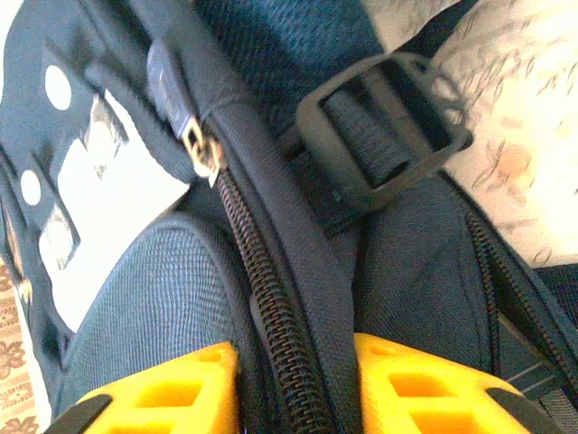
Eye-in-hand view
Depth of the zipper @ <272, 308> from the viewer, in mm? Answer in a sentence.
The distance between the lens and the zipper @ <272, 308> is 75 mm.
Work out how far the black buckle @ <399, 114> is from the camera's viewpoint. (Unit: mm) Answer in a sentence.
The black buckle @ <399, 114> has a depth from the camera of 93 mm.
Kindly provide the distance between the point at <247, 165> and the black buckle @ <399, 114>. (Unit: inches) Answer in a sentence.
The distance of the point at <247, 165> from the black buckle @ <399, 114> is about 1.7 in.
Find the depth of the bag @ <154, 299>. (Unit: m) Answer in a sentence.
Along the camera's viewing axis, the bag @ <154, 299> is 0.109 m out.
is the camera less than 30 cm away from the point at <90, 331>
yes
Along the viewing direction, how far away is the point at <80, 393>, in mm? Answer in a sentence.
The estimated depth of the point at <80, 393> from the camera is 143 mm.
